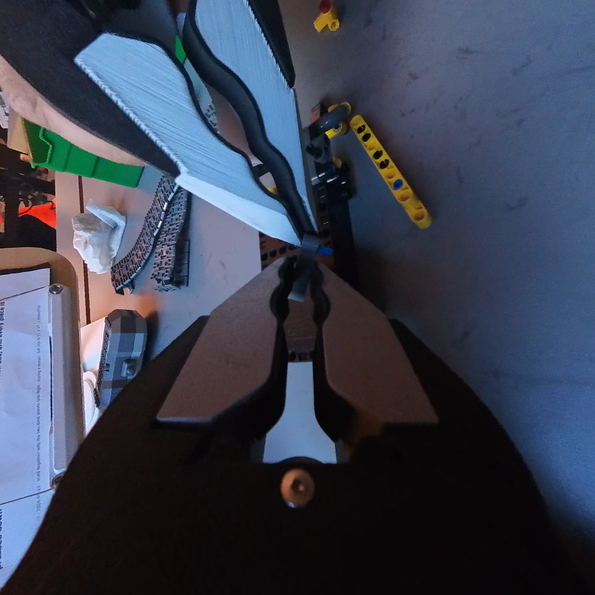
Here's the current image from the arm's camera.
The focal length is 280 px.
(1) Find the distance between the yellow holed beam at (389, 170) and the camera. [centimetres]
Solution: 13.8 cm
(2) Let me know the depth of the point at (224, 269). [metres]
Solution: 0.251 m
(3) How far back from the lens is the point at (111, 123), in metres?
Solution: 0.090 m
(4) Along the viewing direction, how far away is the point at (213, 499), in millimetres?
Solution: 50 mm
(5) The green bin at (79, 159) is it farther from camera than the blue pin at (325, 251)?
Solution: yes
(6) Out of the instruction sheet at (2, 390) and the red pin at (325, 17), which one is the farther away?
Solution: the instruction sheet
